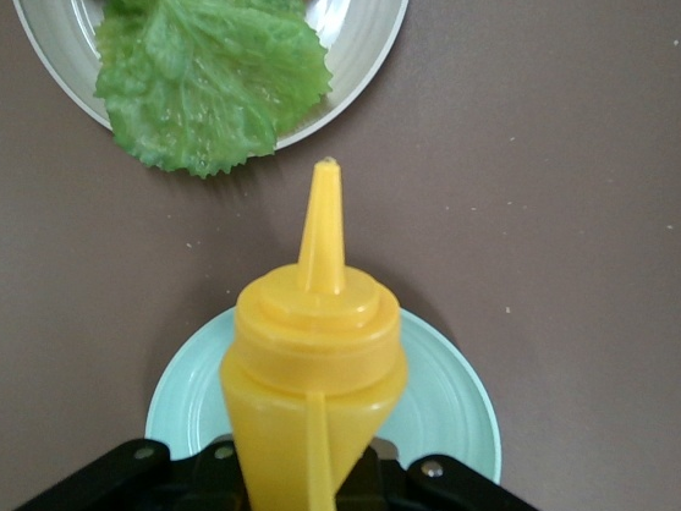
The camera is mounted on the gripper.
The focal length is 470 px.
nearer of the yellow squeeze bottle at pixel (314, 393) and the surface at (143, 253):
The yellow squeeze bottle at pixel (314, 393).
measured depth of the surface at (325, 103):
23.9 cm.
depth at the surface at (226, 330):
26.7 cm.
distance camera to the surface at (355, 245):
27.2 cm.
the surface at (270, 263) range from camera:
27.7 cm.
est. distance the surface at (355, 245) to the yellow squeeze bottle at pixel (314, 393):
17.6 cm.
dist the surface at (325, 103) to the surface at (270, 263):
9.6 cm.
